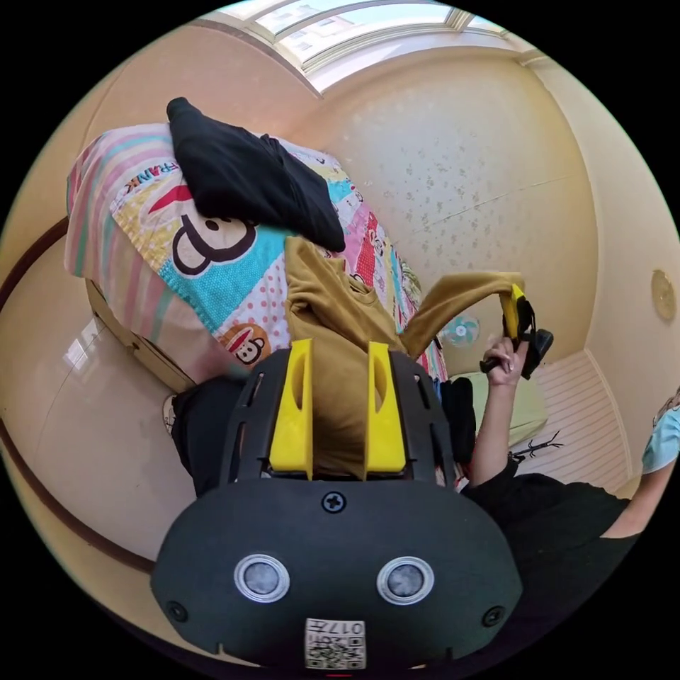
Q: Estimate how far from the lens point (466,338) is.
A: 1837 millimeters
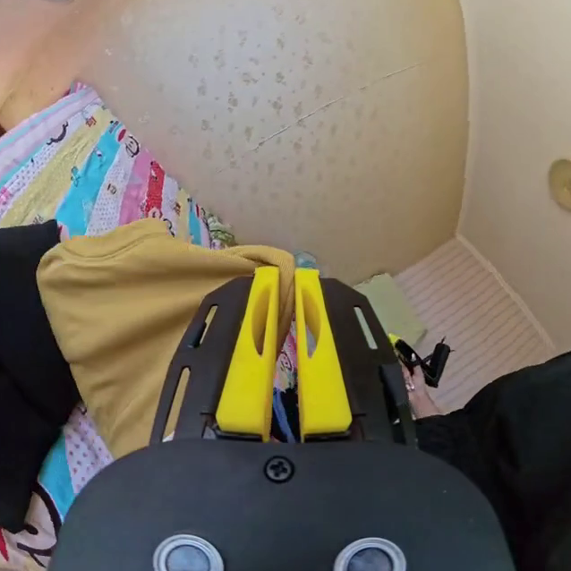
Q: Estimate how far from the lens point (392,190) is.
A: 2022 millimeters
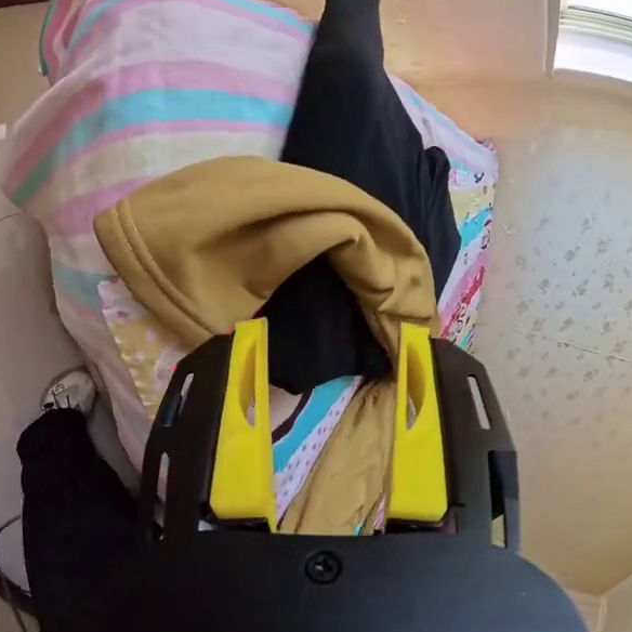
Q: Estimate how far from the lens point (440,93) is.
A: 1373 millimeters
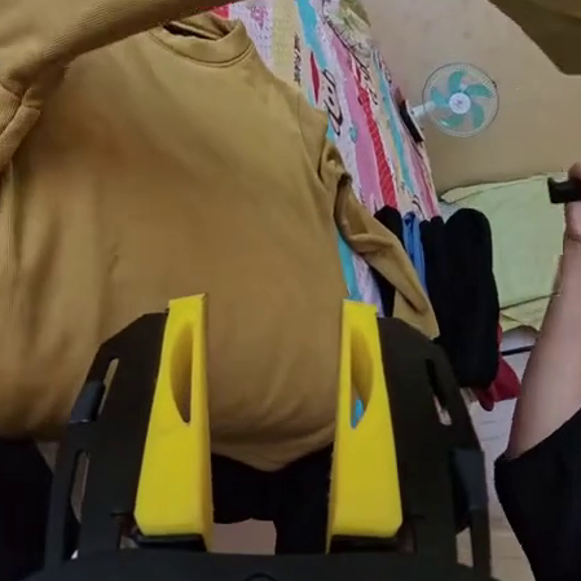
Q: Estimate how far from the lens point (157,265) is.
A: 266 millimeters
